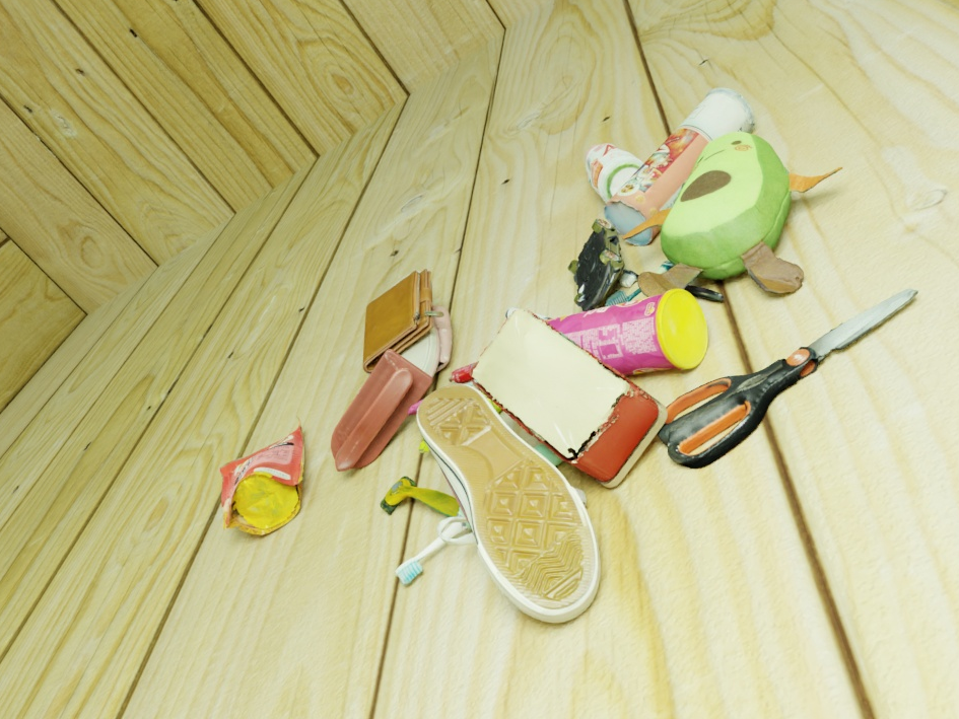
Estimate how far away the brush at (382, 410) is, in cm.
105.1
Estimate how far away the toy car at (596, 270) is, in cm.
103.9
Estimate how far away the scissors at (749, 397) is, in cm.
74.6
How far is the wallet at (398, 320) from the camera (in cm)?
116.4
